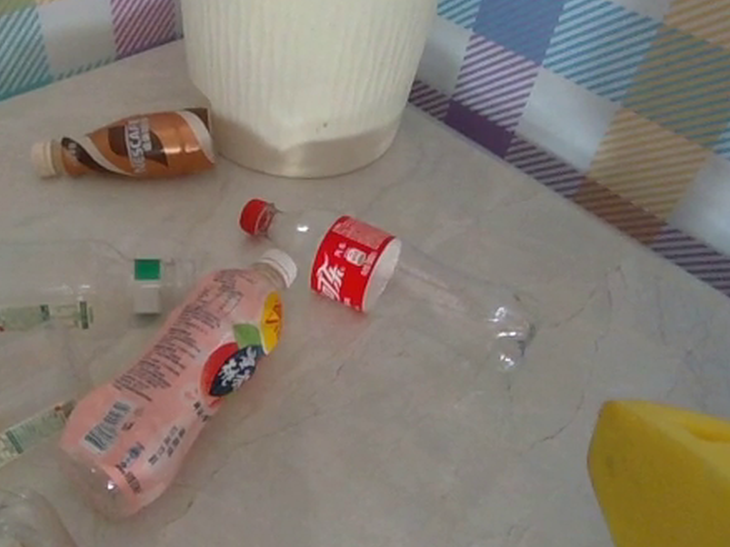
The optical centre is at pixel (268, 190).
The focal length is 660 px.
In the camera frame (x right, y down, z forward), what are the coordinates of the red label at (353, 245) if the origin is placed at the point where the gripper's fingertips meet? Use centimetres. [6.2, 0.6, 39.4]
